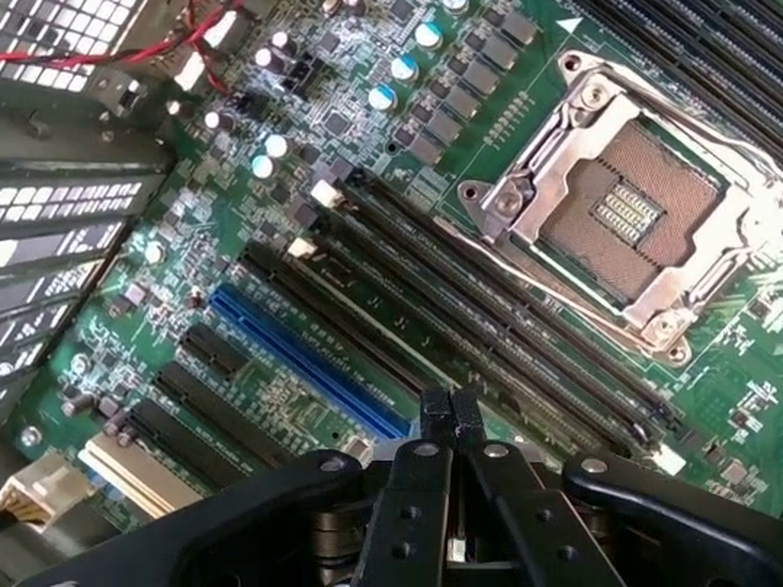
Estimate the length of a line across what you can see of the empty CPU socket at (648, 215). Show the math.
Physical size ≈ 8.3 cm
Edge pixels: (536, 130), (729, 277)
Apparent size = √((729 - 536)² + (277 - 130)²) = 243 px
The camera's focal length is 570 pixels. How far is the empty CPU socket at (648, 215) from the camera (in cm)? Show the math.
Depth = focal length × physical size / apparent size = 570 × 8.3 / 243 = 19.5 cm
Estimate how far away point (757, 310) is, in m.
0.198
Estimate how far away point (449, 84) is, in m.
0.202
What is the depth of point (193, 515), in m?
0.086
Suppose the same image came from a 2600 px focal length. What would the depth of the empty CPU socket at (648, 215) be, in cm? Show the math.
Depth = focal length × physical size / apparent size = 2600 × 8.3 / 243 = 88.8 cm
